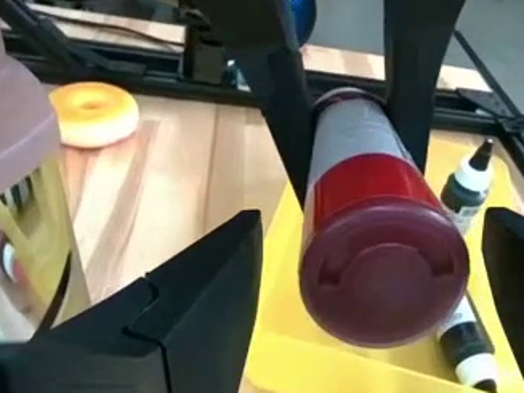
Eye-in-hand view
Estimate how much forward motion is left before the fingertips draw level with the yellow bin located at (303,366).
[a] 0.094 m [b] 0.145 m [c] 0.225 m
b
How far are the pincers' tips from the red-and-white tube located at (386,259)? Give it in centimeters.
1.0 cm
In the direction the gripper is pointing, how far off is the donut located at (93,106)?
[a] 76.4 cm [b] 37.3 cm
b
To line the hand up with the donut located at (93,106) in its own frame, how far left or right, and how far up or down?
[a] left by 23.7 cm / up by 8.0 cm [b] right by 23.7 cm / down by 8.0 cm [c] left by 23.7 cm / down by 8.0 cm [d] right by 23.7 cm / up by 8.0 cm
c
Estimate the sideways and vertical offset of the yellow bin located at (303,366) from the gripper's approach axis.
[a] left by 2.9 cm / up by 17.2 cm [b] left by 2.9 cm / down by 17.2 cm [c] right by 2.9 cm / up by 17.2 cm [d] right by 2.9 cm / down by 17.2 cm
b
